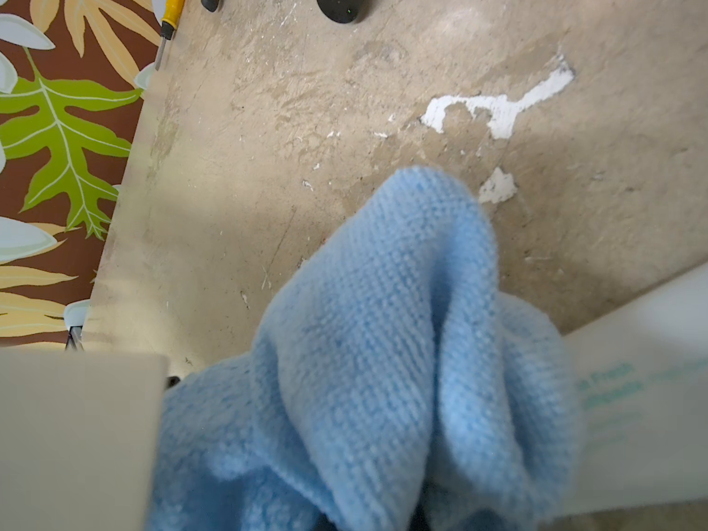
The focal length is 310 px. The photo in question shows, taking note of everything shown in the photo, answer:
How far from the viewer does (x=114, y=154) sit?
21.07 inches

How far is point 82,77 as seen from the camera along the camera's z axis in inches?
19.20

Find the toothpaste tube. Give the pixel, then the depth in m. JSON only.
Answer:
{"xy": [697, 369], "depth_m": 0.081}

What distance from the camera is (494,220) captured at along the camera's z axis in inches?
4.85

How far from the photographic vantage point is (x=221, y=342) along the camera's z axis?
9.48 inches

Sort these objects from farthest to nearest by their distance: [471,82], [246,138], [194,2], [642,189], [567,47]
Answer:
[194,2], [246,138], [471,82], [567,47], [642,189]

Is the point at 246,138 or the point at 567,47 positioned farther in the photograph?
the point at 246,138

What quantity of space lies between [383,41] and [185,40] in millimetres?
369

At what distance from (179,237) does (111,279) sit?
221mm

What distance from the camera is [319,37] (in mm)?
222

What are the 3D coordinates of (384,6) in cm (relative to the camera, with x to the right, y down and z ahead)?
(1.9, -14.3, 18.3)

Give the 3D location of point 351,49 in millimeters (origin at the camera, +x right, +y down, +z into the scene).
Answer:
(-1, -127, 197)

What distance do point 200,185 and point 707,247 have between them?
0.344 metres

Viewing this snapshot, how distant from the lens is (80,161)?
1.663 feet

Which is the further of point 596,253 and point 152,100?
point 152,100

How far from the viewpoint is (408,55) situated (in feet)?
0.543

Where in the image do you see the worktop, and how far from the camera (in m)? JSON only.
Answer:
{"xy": [357, 103], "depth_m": 0.185}

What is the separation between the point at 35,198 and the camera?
0.481 metres

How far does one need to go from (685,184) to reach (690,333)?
0.040 metres
